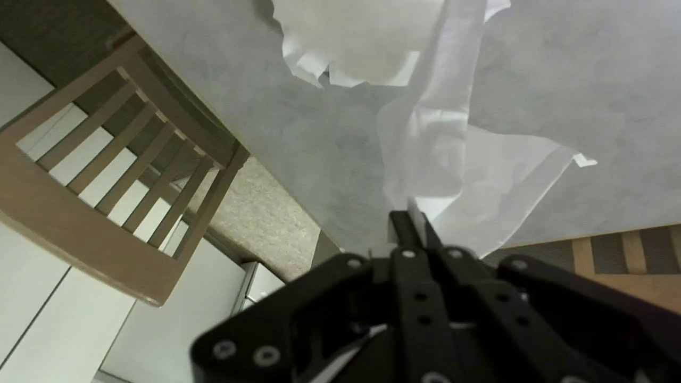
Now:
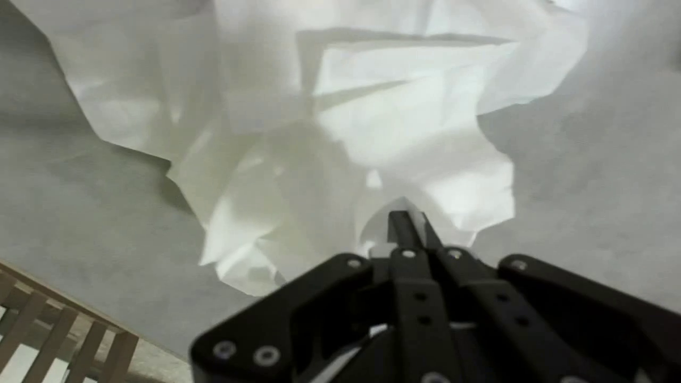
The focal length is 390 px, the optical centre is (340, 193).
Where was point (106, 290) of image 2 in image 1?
[216, 89]
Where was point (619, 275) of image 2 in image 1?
[627, 140]
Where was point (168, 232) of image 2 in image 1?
[259, 41]
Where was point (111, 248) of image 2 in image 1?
[222, 51]
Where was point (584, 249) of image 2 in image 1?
[591, 104]
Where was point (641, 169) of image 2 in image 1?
[646, 19]
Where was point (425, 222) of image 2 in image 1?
on the gripper
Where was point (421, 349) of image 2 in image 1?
on the gripper
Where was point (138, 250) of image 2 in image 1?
[238, 55]
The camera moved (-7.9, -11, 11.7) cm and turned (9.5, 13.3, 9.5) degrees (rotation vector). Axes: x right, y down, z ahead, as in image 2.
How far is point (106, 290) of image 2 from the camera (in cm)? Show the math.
Match in image 1: (216, 89)
Lens distortion: small
With the camera's turn undone = (216, 89) rotated by (-9.5, -13.3, -9.5) degrees = (100, 180)
Shift in y = 180 − 290 = -110 px
Pixels from centre = 180 − 193 = -13 px
Depth = (focal length × move down − pixels from centre × move ahead) ÷ shift = (390 × (-11) − (-13) × 11.7) ÷ (-110) = (-4290 − (-152.1)) ÷ (-110) = -4137.9 ÷ (-110) = 37.6 cm
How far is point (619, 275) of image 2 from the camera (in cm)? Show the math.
Match in image 1: (627, 140)
Lens distortion: small
With the camera's turn undone = (627, 140) rotated by (-9.5, -13.3, -9.5) degrees = (497, 174)
Shift in x = 497 − 619 = -122 px
Pixels from centre = 497 − 340 = 157 px
Depth = (focal length × move right − pixels from centre × move ahead) ÷ shift = (390 × (-7.9) − 157 × 11.7) ÷ (-122) = (-3081 − 1836.9) ÷ (-122) = -4917.9 ÷ (-122) = 40.3 cm
